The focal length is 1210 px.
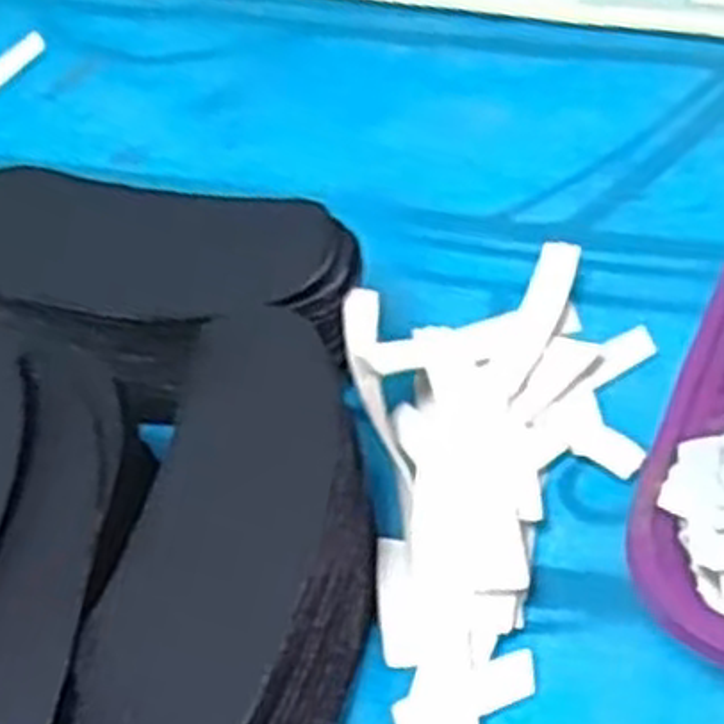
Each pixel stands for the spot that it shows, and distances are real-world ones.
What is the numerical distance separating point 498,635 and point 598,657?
3.1 cm

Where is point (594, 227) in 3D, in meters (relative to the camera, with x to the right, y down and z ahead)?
(0.092, -0.053, 0.477)

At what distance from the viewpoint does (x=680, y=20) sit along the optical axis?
548 mm

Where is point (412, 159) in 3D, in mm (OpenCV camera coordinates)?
(22, -85, 517)

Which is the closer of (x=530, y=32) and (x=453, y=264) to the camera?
(x=453, y=264)

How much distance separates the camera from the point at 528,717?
34.6 centimetres

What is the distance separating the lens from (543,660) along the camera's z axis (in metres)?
0.358

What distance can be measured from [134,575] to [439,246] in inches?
8.00

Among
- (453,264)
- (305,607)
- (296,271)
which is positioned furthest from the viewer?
(453,264)

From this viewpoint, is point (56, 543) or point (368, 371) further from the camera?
point (368, 371)

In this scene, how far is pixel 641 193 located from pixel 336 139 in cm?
13.4

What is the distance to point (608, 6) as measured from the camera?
1.835ft

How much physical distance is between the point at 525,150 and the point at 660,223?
0.230 ft

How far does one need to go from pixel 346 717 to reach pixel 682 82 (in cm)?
31.4

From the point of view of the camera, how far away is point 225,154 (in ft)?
1.746

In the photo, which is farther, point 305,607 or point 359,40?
point 359,40

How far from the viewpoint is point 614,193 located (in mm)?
487

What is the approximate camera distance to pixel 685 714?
13.38 inches

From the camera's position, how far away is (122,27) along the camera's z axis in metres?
0.596

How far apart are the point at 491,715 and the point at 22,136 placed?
0.346 metres

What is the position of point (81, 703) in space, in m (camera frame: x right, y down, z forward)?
(-0.070, 0.086, 0.305)

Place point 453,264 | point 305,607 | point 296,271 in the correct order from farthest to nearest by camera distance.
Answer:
1. point 453,264
2. point 296,271
3. point 305,607

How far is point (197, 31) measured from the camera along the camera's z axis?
58.8 centimetres
